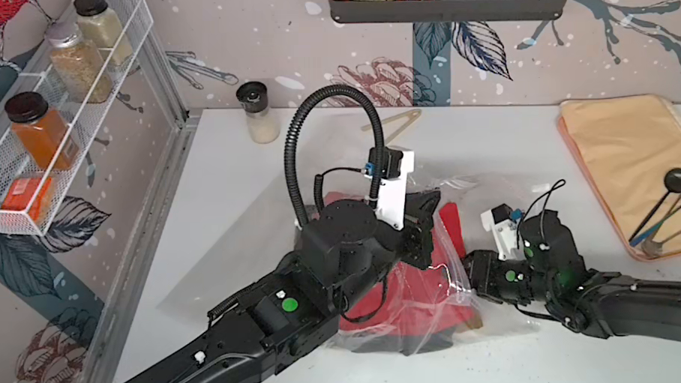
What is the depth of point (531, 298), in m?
0.783
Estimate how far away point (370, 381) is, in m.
0.856
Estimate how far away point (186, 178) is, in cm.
112.9
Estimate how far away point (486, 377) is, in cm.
86.2
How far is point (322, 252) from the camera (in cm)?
50.6
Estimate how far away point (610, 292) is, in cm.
66.0
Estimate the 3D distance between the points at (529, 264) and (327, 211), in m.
0.334
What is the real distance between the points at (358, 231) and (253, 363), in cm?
14.9
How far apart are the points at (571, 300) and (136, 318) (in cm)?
72.1
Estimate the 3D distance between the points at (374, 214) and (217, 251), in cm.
53.0
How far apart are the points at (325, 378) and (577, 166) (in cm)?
64.3
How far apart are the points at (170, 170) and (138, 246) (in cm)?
17.8
